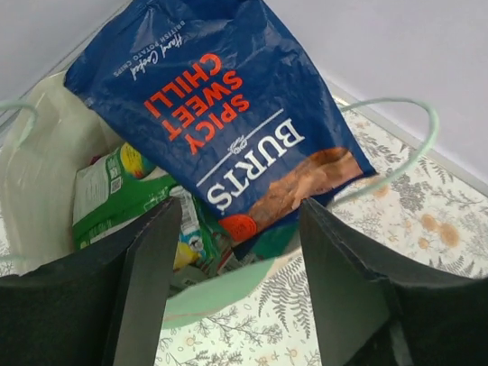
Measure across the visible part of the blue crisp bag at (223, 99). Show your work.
Actual span ≈ 12.0 cm
Opposite edges: (143, 154), (301, 47)
Span in the image = √((301 − 143)² + (154 − 47)²) = 191 px
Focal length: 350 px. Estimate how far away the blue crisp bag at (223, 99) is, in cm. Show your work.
Distance from the camera = focal length × actual span / span in the image = 350 × 12.0 / 191 = 22.0 cm
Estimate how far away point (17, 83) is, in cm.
48.5
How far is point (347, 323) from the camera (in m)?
0.081
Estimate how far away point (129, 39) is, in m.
0.201
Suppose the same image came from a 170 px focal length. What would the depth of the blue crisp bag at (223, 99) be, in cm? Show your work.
Distance from the camera = focal length × actual span / span in the image = 170 × 12.0 / 191 = 10.7 cm
